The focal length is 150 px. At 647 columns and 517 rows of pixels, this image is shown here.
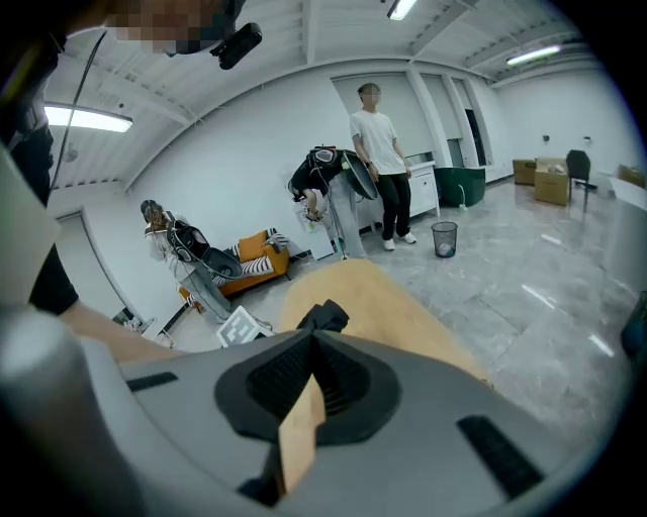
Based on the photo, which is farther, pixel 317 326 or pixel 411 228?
pixel 411 228

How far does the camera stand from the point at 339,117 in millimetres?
1607

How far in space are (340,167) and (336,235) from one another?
1205mm

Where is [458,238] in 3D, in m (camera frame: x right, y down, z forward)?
(1.417, -0.197, 1.193)

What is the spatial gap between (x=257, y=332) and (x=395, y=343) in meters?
0.35

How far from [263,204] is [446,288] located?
2.19 m

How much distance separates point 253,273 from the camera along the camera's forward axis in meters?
1.68

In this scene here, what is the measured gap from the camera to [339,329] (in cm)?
29.8

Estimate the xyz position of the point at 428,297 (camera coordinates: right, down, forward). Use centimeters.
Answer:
(74.5, 26.1, 87.0)

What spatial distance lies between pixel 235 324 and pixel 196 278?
5.313ft

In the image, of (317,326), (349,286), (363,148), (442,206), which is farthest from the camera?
(442,206)

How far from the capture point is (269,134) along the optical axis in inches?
64.08

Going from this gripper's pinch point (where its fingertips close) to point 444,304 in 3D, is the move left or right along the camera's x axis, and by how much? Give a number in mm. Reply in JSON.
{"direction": "right", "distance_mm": 800}

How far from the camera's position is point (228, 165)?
1.72 metres

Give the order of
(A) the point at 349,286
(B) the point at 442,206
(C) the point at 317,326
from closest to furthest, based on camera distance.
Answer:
(C) the point at 317,326, (A) the point at 349,286, (B) the point at 442,206

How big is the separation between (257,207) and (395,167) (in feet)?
5.74

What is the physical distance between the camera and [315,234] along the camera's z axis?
1.93 meters

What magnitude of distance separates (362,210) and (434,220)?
39.70 inches

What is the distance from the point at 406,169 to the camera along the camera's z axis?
4.049 feet

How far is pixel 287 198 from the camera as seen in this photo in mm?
1975

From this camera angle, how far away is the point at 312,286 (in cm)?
76.0

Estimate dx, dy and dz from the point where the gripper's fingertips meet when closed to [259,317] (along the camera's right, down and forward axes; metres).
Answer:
(-0.563, 0.538, 1.309)

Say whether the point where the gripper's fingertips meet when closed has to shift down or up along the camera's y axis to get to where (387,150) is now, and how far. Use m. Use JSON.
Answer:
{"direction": "up", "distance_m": 1.037}

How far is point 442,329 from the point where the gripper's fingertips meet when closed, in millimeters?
422

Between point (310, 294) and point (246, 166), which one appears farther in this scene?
point (246, 166)

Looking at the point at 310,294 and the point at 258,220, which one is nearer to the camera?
the point at 310,294

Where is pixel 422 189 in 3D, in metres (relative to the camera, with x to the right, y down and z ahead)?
(1.350, -0.887, 1.626)
